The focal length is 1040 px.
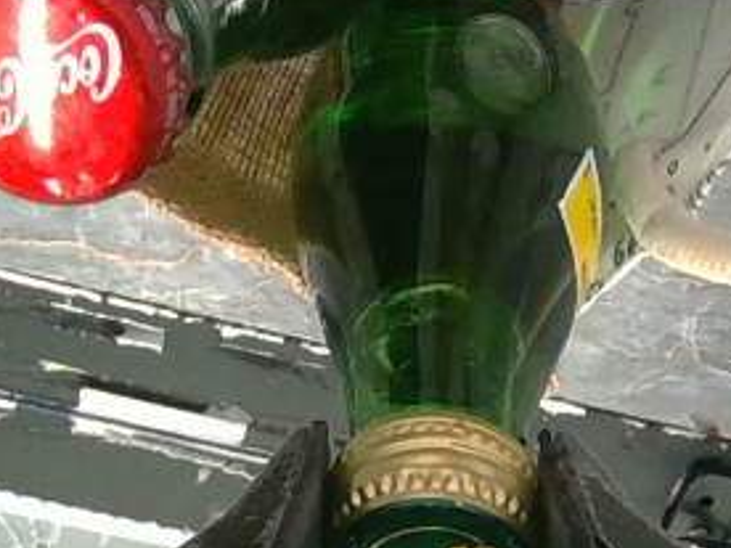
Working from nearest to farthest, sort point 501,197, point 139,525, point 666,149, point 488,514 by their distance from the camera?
point 488,514
point 501,197
point 666,149
point 139,525

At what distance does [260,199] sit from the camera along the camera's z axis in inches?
8.40

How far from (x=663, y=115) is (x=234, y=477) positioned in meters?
0.29

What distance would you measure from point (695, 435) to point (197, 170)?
276 millimetres

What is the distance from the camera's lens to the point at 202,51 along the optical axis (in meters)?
0.11

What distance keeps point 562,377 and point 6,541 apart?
0.889 ft

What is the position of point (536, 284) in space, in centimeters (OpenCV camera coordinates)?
(2.7, 0.2, 16.3)

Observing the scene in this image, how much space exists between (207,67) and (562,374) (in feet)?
1.03

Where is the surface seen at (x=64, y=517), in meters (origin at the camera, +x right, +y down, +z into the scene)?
(-0.136, 0.111, 0.475)

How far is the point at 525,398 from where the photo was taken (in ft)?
0.49

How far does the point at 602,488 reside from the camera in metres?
0.12

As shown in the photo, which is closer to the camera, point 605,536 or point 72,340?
point 605,536

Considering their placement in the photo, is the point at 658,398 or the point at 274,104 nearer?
the point at 274,104

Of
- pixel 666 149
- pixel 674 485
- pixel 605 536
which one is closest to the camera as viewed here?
pixel 605 536

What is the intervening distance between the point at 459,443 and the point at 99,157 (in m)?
0.05

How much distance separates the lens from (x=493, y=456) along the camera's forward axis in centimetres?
12.5

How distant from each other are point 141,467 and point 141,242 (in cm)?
11.0

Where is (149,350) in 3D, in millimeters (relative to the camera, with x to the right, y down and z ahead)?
(-86, 32, 425)

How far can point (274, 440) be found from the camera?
17.28 inches

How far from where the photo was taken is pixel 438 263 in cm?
15.7

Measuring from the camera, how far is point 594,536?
9.9 cm

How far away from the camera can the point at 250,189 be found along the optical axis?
21.3 centimetres

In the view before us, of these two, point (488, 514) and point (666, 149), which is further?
point (666, 149)
